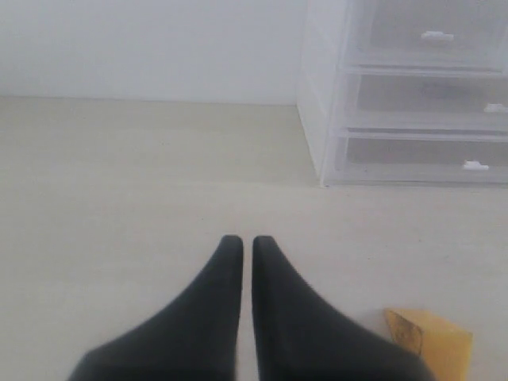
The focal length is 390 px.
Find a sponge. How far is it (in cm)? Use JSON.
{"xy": [432, 344], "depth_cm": 26.3}
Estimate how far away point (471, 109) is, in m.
0.43
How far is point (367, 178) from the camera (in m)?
0.48
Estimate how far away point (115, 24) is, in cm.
60.0
